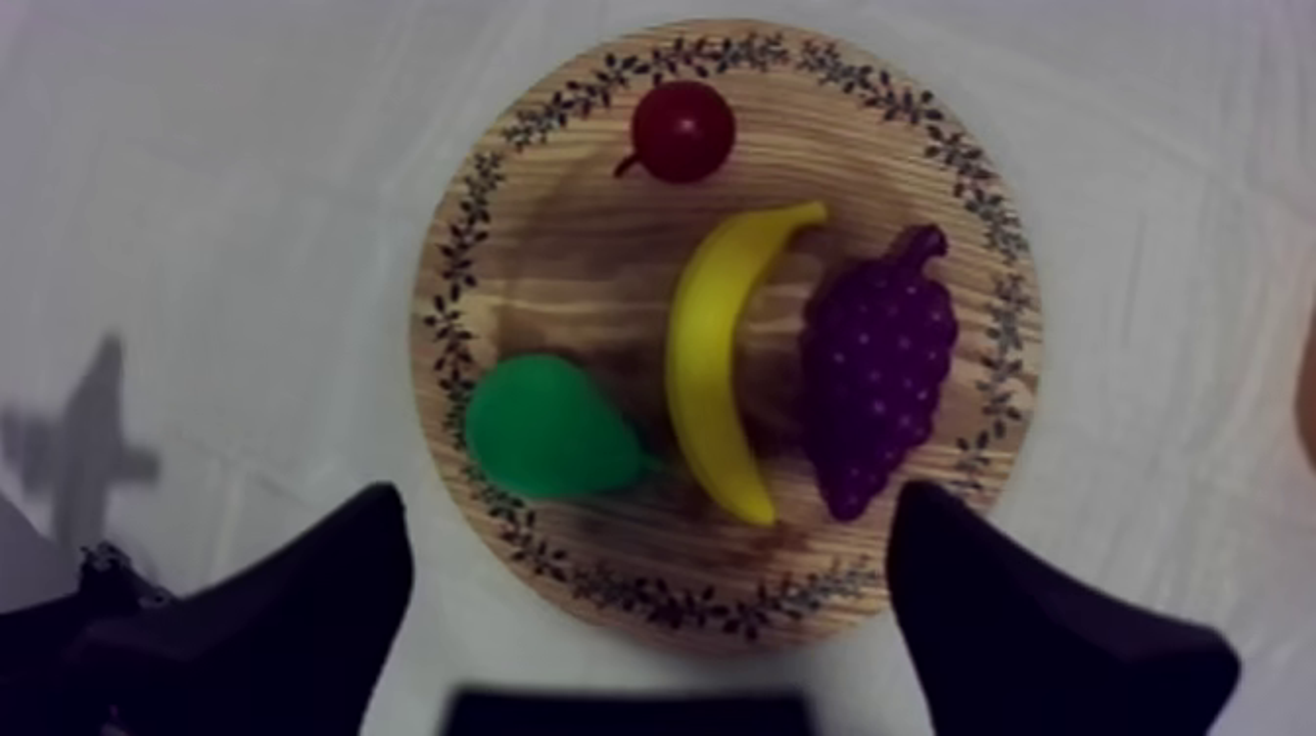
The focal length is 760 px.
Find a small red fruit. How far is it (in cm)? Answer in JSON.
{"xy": [682, 122], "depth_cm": 32.0}
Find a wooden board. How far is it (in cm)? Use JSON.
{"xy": [559, 241], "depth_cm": 36.4}
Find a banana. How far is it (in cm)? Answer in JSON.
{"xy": [737, 251], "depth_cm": 32.7}
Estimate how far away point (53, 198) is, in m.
0.41
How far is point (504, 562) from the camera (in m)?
0.35
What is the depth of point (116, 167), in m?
0.40
